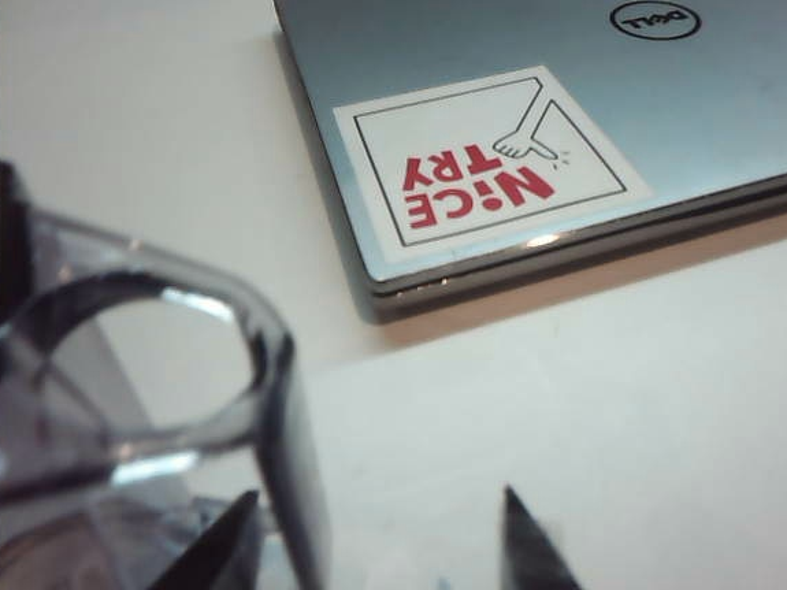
To set a sponge in the opposite half of the image from the laptop, should the robot put it in the left or right half?
left
Quick one, camera's view: which side of the laptop is farther from the gripper, left or right?
right
